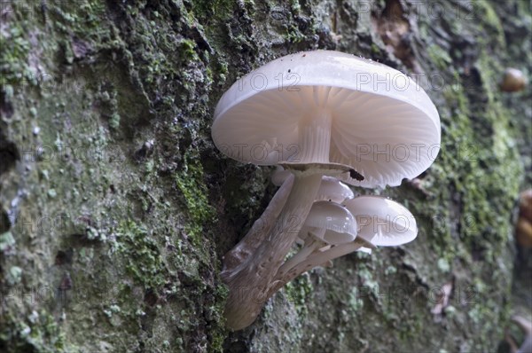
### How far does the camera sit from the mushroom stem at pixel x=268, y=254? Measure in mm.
226mm.

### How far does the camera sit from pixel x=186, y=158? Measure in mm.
226mm.

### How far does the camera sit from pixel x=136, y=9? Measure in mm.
213mm.

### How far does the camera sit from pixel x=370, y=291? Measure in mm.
295mm.

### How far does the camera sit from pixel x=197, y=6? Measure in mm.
235mm.

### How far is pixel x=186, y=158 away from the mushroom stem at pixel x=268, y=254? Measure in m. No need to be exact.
0.03m.

